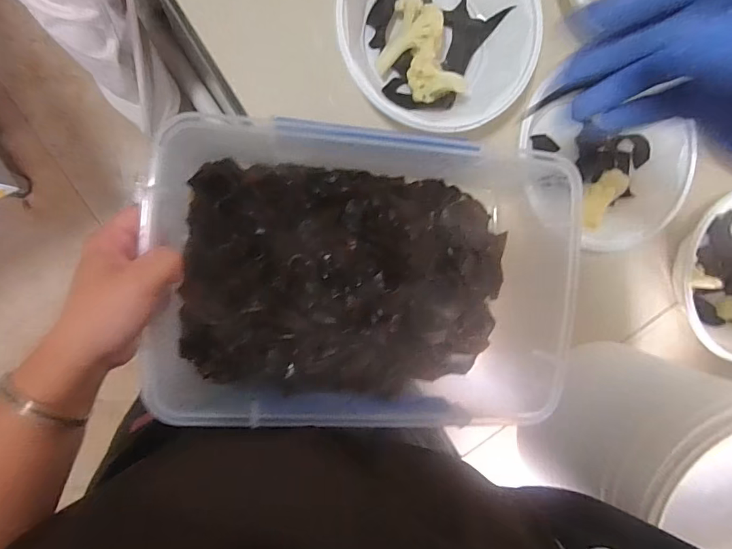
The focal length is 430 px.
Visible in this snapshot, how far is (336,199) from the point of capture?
1.162 ft

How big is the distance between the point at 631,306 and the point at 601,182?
13.9cm

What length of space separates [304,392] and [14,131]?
3.693 ft

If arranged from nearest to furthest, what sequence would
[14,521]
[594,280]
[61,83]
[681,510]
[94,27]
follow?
[14,521]
[681,510]
[594,280]
[94,27]
[61,83]

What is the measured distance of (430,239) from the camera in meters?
0.382

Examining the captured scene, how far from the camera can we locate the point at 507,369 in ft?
1.327

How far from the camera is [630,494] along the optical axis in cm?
28.7

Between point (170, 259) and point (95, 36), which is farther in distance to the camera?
point (95, 36)

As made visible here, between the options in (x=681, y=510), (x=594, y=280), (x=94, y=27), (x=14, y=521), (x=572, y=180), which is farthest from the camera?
(x=94, y=27)

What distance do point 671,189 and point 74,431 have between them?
50.9 centimetres

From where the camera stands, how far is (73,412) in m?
0.243

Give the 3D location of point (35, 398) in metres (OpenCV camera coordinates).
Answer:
(-0.183, 0.069, 0.230)

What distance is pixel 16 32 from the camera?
0.945m

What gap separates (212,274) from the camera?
32.7 cm

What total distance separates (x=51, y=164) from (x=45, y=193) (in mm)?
76

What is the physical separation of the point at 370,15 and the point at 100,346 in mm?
337

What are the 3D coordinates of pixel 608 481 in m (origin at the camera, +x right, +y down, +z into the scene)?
(0.163, 0.140, 0.305)

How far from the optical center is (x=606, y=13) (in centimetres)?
18.2

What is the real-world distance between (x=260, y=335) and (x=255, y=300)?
0.027m

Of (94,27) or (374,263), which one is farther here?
(94,27)

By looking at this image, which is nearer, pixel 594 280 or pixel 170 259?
pixel 170 259

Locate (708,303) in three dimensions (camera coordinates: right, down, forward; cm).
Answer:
(36.0, 3.1, 48.0)

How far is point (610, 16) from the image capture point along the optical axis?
182 millimetres
